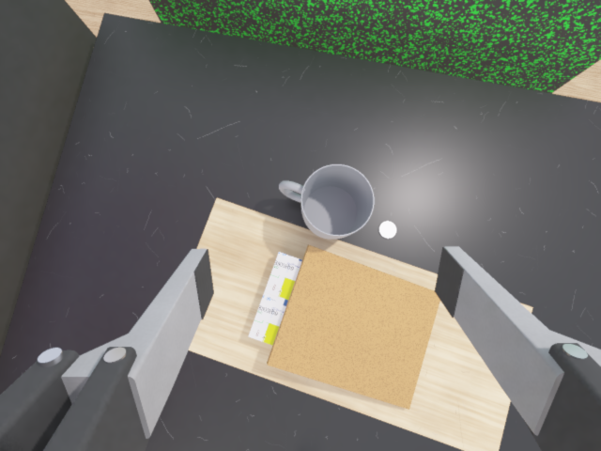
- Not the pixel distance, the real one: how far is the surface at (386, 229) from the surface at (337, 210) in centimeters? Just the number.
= 7.5
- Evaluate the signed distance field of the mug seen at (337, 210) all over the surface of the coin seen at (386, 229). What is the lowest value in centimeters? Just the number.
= 3.6
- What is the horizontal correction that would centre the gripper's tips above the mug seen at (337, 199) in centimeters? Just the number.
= 8.8
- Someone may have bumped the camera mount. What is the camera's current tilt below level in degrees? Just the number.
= 82
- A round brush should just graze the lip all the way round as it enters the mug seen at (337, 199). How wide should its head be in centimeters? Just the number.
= 8.2
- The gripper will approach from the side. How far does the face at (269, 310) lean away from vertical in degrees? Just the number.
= 90
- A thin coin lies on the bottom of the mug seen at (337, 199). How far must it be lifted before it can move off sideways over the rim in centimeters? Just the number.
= 8.0
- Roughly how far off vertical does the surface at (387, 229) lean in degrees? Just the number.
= 90
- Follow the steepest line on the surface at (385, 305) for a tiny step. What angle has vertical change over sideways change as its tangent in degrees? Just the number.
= 9
